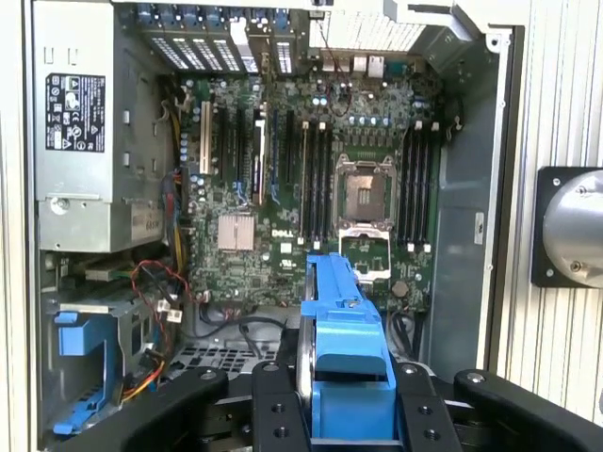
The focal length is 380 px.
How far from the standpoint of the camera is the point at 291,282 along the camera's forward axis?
1.558 feet

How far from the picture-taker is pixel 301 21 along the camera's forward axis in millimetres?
329

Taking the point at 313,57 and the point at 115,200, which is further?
the point at 313,57

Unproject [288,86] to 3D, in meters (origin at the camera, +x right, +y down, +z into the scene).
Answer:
(-0.015, -0.179, 0.458)

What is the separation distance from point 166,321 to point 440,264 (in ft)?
1.10

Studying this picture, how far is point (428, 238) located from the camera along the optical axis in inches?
18.56

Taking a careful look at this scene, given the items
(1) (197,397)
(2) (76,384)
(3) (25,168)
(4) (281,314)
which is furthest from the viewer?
(4) (281,314)

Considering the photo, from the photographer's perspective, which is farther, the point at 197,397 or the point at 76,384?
the point at 76,384

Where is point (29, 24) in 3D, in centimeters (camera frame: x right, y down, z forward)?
(-22.4, -17.1, 30.5)

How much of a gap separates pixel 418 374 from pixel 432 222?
390 mm

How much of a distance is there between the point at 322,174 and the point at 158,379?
0.30 metres

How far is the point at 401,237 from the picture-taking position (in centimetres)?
46.9

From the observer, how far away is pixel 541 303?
19.98 inches

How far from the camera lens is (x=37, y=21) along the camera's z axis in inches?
11.98

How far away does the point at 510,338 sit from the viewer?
509 millimetres

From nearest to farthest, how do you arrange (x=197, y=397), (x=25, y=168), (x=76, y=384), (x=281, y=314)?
(x=197, y=397) < (x=25, y=168) < (x=76, y=384) < (x=281, y=314)

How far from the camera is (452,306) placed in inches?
16.16

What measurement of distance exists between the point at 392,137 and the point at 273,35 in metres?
0.19

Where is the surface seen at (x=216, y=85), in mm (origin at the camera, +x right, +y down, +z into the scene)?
(-104, -180, 457)

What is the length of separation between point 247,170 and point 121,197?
16.6 cm

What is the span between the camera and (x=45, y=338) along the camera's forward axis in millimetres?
343

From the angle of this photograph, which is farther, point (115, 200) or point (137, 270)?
point (137, 270)

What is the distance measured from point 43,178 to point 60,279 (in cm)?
9.6
